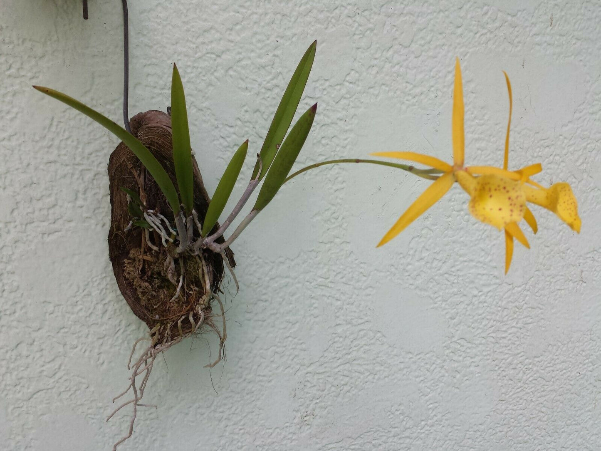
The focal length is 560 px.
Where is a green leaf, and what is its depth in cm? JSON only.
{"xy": [181, 142], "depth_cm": 41.2}
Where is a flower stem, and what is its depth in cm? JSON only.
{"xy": [396, 165], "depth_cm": 35.3}
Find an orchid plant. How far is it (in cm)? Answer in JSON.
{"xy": [282, 156], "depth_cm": 38.7}
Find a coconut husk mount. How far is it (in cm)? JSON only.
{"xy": [149, 261], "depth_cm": 48.2}
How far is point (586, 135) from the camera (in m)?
0.658
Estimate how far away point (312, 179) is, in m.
0.573
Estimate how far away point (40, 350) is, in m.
0.513
